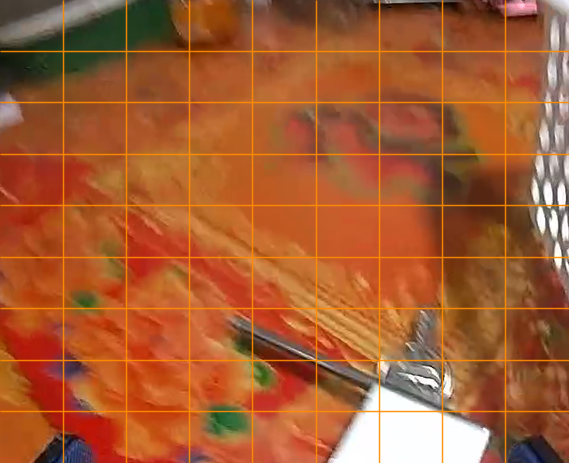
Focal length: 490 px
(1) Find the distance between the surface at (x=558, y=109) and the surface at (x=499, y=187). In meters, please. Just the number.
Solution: 0.096
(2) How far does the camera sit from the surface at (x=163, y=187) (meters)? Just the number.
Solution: 0.298
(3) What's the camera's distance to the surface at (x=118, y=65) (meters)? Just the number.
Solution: 0.473
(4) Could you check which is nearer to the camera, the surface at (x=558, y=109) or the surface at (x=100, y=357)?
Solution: surface at (x=558, y=109)
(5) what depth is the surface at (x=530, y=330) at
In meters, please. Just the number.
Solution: 0.191
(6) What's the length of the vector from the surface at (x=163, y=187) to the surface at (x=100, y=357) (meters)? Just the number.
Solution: 0.122
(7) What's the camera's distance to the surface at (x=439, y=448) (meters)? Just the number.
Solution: 0.133
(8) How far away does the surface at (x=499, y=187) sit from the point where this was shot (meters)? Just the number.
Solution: 0.261
